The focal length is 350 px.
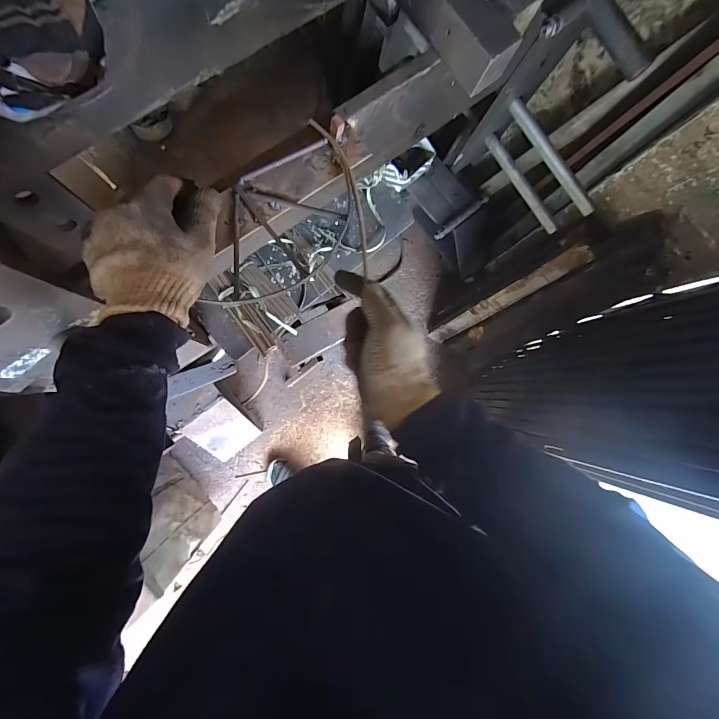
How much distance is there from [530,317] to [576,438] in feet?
1.775

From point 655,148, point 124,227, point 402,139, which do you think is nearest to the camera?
point 124,227

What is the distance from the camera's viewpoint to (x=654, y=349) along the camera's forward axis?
2.626 feet

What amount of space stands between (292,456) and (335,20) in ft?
4.780

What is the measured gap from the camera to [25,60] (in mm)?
328

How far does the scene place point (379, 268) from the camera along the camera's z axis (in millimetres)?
1343

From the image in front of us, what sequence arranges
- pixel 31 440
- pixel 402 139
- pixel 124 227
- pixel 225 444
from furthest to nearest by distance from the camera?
pixel 225 444
pixel 402 139
pixel 124 227
pixel 31 440

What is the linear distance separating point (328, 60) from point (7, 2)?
3.835 ft

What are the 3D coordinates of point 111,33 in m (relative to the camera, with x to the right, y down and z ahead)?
(-0.284, -0.372, 0.405)

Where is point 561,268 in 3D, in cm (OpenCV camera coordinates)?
(49.7, -22.5, 87.1)

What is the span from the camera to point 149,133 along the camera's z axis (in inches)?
48.19

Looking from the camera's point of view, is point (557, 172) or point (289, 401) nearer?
point (557, 172)

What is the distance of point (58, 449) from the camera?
248mm

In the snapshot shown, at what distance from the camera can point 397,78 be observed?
0.403m

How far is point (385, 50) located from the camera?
0.780 meters

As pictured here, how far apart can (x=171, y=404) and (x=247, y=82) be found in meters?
1.139

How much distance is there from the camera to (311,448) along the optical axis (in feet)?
4.202

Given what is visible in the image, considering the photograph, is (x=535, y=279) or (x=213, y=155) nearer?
(x=535, y=279)

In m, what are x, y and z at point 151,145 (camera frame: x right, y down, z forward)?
(-0.737, -0.758, 1.254)

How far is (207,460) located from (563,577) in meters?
1.157

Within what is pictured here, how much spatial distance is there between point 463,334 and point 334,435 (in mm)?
586

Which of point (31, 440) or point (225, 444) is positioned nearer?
point (31, 440)

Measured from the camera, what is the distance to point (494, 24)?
0.366 meters
